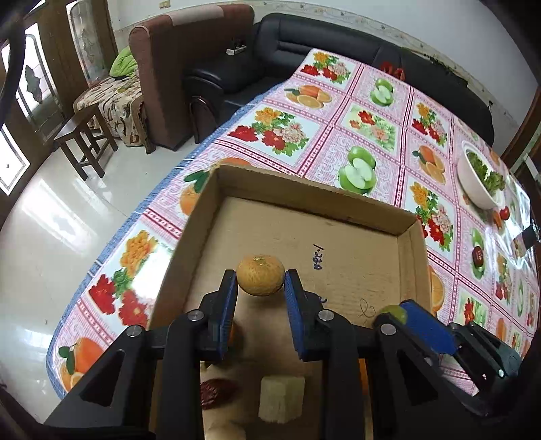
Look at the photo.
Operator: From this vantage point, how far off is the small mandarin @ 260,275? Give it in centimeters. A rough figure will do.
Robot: About 11 cm from the camera.
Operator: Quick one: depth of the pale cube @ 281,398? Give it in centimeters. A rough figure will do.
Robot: About 9 cm.
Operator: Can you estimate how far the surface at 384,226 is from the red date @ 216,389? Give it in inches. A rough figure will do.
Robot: They're about 8 in apart.
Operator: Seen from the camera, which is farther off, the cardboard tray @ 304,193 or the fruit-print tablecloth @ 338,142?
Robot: The fruit-print tablecloth lies farther out.
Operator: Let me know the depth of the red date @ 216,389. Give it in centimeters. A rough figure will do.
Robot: I'd estimate 10 cm.
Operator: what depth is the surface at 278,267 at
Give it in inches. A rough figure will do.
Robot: Its depth is about 5 in.
